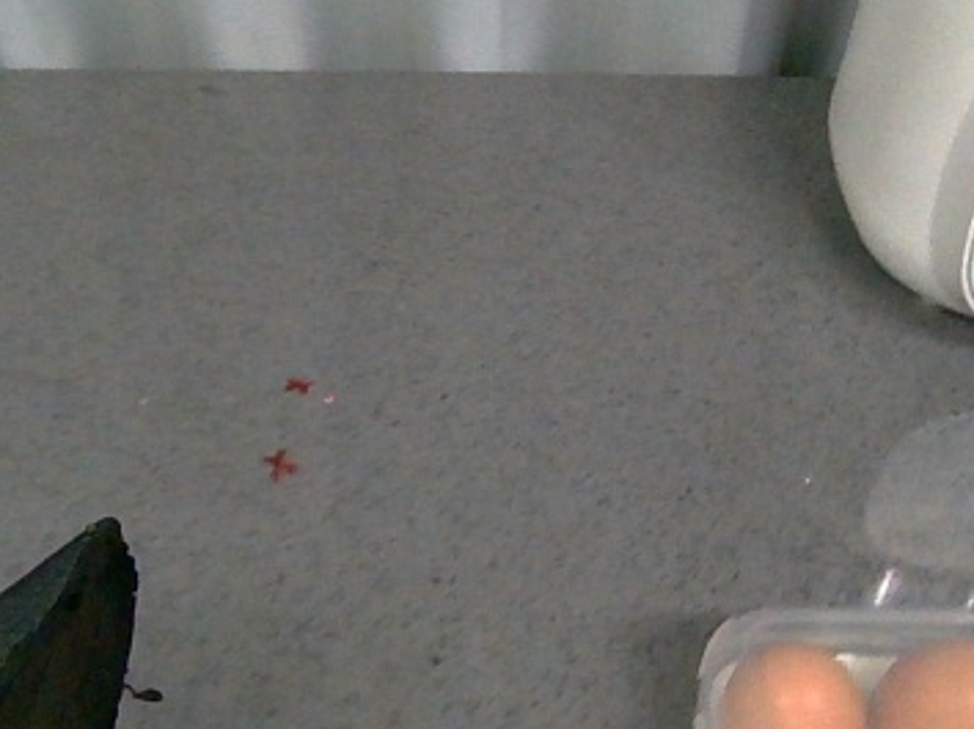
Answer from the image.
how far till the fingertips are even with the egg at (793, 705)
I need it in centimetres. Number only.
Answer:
13.8
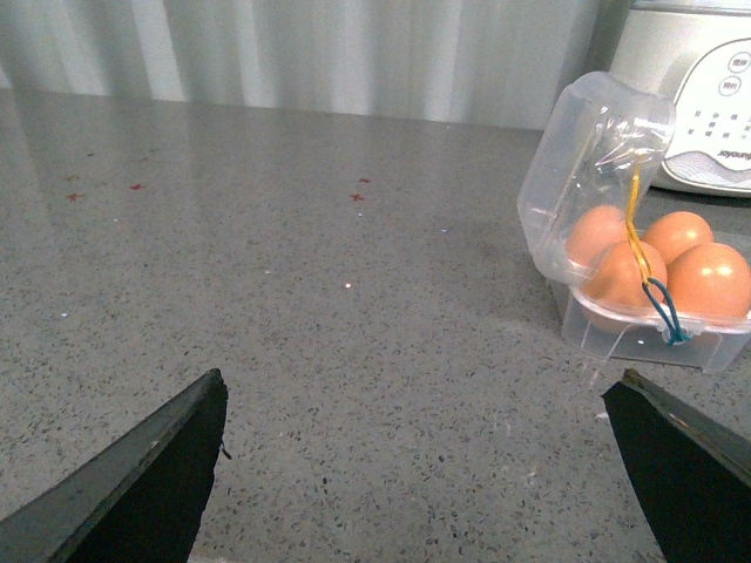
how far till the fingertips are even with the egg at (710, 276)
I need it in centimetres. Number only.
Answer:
13.9
